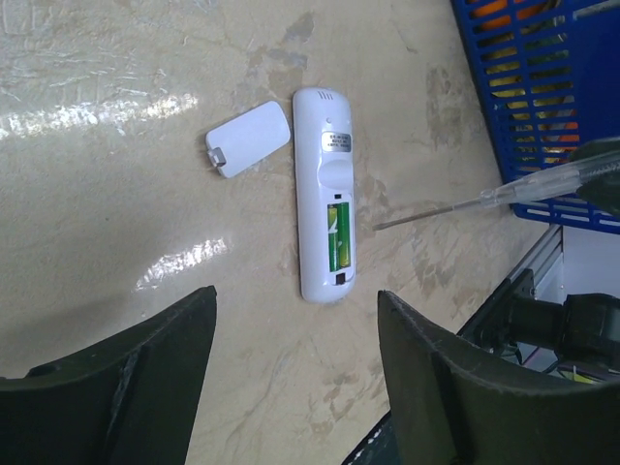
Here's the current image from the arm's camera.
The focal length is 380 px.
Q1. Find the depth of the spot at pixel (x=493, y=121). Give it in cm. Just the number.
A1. 44.2

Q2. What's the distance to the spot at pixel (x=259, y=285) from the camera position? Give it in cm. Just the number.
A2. 23.7

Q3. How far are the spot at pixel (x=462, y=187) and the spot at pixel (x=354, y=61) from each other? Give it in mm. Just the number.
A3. 211

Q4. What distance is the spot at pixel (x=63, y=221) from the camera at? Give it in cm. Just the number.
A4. 16.1

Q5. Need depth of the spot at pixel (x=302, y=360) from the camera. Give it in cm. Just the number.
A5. 26.9

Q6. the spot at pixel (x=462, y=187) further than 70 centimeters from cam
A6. No.

